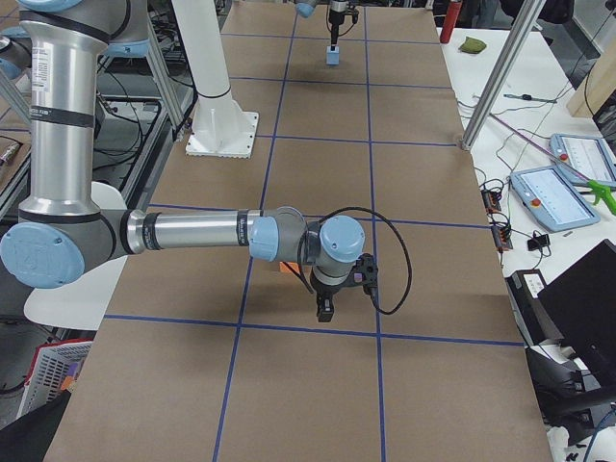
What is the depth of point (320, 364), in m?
0.96
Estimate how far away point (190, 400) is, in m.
0.91
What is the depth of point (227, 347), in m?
0.98
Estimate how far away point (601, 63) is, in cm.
154.8
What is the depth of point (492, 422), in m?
0.88
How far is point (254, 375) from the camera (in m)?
0.94
